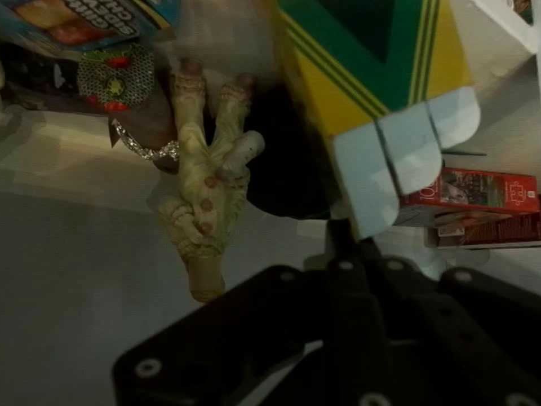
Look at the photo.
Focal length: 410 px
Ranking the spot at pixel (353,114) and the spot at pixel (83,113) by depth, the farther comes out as the spot at pixel (83,113).
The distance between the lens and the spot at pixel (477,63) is 31.0 cm.
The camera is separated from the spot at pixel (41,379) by 42.3 cm.
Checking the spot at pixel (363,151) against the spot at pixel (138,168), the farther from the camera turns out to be the spot at pixel (138,168).
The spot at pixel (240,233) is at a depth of 59.4 cm.
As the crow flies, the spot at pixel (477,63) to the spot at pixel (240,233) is 37.6 cm.
